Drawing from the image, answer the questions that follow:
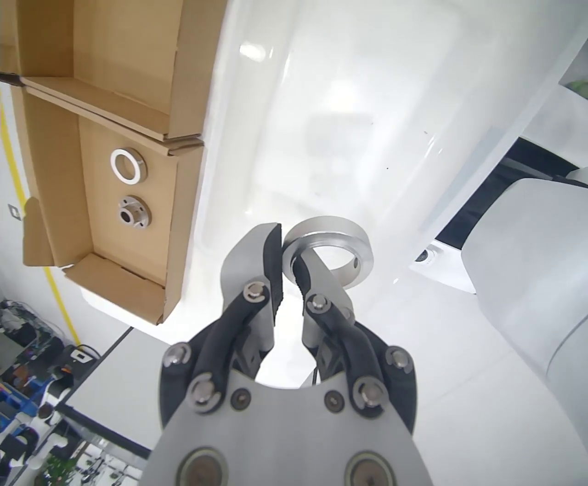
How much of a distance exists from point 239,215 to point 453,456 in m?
3.276

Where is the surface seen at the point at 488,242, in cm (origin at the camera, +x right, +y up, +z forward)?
(25.2, 0.5, 26.1)

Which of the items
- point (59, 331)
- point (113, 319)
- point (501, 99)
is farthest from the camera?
point (59, 331)

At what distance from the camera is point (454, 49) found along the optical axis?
17.6 cm

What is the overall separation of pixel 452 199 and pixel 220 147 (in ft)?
0.914

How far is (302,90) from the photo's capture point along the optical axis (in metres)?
0.222

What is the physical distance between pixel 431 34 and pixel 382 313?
1301 millimetres

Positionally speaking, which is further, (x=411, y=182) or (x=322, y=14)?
(x=411, y=182)

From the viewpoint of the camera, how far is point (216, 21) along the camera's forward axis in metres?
0.194

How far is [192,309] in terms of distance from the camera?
1.496 feet

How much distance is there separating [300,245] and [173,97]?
0.622 feet

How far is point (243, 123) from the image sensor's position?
25.1 centimetres

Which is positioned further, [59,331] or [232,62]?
[59,331]

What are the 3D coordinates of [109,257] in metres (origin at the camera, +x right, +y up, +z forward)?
(-0.357, -0.022, 0.428)

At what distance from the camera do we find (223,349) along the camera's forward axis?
72 millimetres

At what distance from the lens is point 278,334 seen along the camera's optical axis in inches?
16.98

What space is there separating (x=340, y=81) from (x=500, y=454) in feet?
11.273

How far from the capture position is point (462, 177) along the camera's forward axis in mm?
224

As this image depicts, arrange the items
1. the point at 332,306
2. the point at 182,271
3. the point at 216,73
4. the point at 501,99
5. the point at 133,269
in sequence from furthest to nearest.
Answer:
the point at 133,269, the point at 182,271, the point at 216,73, the point at 501,99, the point at 332,306

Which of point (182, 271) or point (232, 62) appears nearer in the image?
point (232, 62)

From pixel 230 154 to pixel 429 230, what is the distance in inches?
10.26

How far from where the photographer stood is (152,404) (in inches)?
25.32

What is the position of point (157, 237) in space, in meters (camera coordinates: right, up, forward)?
(-0.220, 0.014, 0.369)
